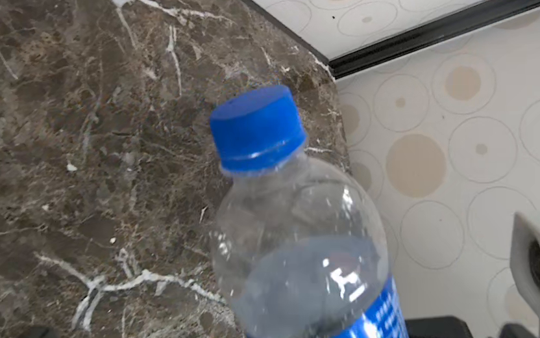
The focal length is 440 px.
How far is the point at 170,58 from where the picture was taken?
409mm

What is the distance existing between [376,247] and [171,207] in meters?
0.251

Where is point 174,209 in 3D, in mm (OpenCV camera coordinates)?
(-81, 29, 380)

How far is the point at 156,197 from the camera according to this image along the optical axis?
363 mm

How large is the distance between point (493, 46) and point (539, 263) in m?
0.656

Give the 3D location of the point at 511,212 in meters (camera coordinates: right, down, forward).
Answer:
(0.377, 0.058, 0.694)

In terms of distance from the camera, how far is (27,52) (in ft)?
0.939

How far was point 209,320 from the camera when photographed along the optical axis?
1.289 feet

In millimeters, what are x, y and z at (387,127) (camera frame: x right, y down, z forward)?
(220, -77, 808)

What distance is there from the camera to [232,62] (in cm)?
50.4

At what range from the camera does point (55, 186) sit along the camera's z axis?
0.289 m

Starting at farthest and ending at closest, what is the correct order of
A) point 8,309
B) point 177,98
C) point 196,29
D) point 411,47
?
point 411,47 > point 196,29 > point 177,98 > point 8,309

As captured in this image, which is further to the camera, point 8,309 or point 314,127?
point 314,127

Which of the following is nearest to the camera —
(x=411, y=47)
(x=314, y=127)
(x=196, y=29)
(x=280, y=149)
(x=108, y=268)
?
(x=280, y=149)

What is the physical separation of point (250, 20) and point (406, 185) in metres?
0.404

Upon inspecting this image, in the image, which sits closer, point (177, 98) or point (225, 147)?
point (225, 147)

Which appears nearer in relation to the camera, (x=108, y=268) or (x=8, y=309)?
(x=8, y=309)

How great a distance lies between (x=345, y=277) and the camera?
14.8cm

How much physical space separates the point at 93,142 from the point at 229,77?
205 mm

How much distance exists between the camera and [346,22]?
2.380 feet

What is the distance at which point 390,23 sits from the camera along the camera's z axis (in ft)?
2.460

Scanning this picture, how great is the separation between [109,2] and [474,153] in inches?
24.21

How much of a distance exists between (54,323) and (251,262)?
0.185 metres
